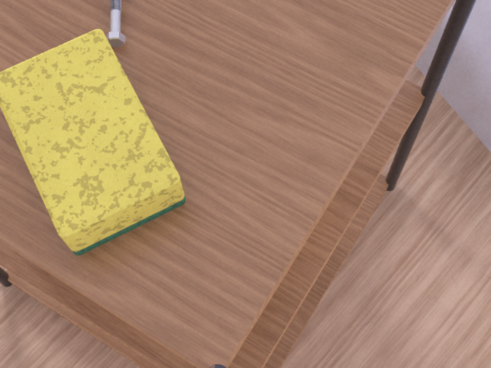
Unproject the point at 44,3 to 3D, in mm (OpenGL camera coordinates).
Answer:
(-114, 102, -445)

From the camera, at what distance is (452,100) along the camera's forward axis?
0.868m

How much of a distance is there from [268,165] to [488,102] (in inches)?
18.43

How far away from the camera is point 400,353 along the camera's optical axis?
2.567ft

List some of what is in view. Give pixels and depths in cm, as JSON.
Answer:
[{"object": "sponge", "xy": [88, 142], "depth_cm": 37.6}]

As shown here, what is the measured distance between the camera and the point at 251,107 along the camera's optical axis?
0.419m

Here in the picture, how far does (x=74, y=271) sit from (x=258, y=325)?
0.720 feet

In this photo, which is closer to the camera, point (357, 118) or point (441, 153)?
point (357, 118)

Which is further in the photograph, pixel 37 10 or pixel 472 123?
pixel 472 123

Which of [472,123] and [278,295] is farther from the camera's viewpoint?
[472,123]

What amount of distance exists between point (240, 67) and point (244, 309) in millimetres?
133

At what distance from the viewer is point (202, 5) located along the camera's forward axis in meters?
0.442

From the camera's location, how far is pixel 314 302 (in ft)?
2.575

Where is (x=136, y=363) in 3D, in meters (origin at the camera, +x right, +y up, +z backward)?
(-0.107, -0.175, -0.767)

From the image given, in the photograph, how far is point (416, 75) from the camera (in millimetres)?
893

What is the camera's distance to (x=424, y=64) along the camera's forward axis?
2.878ft

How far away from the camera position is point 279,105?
0.419 meters

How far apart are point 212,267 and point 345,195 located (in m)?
0.246
